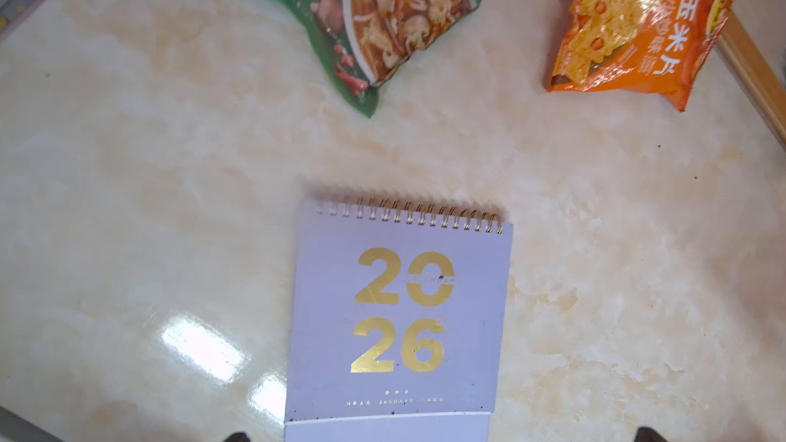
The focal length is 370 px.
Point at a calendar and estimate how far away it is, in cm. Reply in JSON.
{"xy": [404, 269], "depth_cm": 25.7}
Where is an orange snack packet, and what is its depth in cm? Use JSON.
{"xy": [652, 5], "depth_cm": 25.3}
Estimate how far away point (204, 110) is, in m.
0.23
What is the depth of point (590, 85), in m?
0.28
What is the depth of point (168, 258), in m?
0.23
